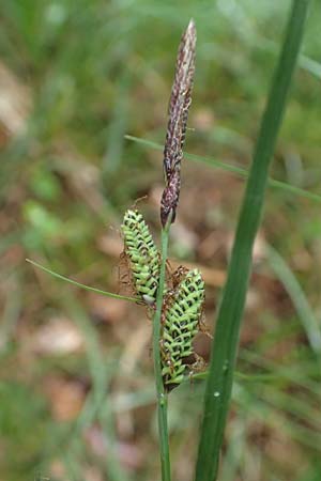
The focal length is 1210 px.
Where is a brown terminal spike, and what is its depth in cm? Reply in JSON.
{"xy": [178, 122], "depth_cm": 16.5}
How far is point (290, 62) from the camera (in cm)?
15.5
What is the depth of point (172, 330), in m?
0.17
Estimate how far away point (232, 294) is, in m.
0.17
